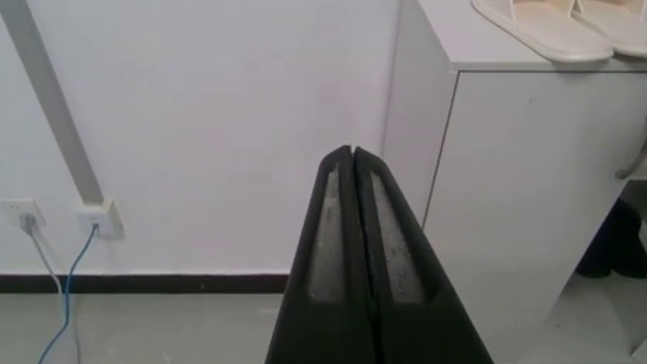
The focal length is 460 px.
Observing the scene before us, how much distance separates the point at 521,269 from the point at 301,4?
440mm

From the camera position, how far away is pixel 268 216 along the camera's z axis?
32.51 inches

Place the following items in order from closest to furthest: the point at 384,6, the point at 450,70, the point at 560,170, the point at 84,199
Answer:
the point at 450,70 < the point at 560,170 < the point at 384,6 < the point at 84,199

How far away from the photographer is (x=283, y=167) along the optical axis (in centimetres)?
75.5

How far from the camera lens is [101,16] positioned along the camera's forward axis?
0.59 meters

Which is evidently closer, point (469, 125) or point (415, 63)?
point (469, 125)

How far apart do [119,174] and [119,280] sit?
27.4 cm

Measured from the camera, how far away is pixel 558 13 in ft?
1.46

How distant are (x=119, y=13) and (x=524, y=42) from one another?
48.1 cm

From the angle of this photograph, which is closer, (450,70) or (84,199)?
(450,70)

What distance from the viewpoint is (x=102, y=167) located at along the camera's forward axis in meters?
0.74

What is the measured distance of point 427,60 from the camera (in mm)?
461

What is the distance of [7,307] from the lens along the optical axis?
2.985 ft

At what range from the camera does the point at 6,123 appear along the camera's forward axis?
67.8 centimetres

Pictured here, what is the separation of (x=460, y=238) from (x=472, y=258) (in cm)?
4.6

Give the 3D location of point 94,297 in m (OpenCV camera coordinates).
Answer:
(-0.466, 0.235, 0.929)

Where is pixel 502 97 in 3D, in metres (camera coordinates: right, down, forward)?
(0.158, -0.075, 0.409)

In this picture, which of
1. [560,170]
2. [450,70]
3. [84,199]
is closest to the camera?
[450,70]

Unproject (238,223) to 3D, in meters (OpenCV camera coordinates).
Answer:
(-0.153, 0.074, 0.836)

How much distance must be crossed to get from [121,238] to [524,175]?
696 mm

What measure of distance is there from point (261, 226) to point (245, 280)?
15.2 cm

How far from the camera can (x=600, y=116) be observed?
0.43 meters

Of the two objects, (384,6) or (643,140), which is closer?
(643,140)
